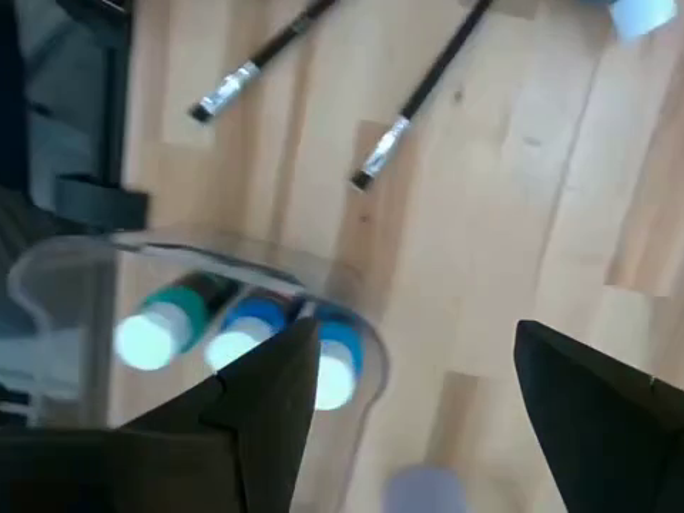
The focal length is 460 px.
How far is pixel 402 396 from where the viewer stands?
321mm

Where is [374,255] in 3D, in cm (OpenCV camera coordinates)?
(2.1, 0.0, 30.1)

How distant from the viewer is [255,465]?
6.7 cm

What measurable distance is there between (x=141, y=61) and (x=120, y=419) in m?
0.245

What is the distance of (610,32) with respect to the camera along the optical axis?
0.852ft

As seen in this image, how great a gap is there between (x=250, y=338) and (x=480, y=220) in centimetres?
16.4

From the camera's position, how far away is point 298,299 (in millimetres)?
262

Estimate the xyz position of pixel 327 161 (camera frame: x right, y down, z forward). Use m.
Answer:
(-0.009, -0.059, 0.291)

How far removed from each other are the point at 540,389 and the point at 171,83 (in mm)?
278

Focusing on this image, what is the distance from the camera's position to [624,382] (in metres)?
0.069

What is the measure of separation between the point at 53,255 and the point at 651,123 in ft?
1.283

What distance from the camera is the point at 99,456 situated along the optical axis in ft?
0.120

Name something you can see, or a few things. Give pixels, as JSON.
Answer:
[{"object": "clear plastic tray", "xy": [106, 308]}]

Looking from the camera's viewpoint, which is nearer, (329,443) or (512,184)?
(512,184)

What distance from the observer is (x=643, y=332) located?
29.6cm

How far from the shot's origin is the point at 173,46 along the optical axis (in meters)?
0.283

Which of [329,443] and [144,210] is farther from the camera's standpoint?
[329,443]

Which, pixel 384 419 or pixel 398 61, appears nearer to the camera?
pixel 398 61
